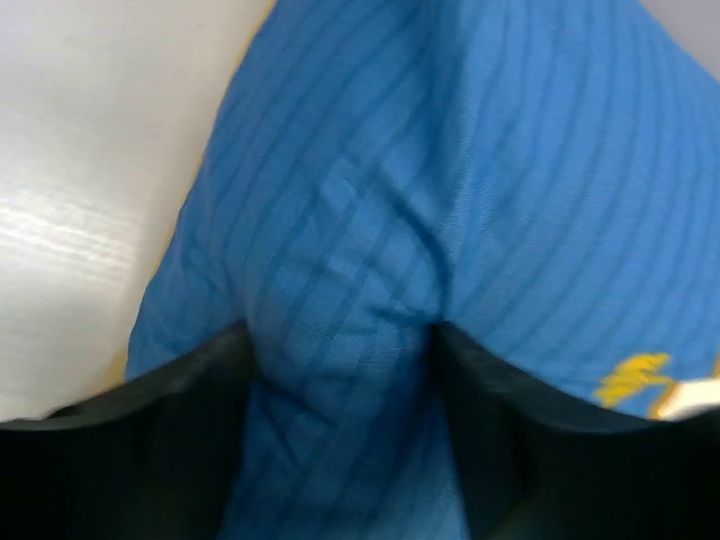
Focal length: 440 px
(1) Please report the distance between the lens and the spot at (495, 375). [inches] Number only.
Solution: 3.5
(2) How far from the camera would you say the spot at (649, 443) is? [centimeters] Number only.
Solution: 3.2
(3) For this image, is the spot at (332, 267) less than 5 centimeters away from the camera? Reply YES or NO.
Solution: NO.
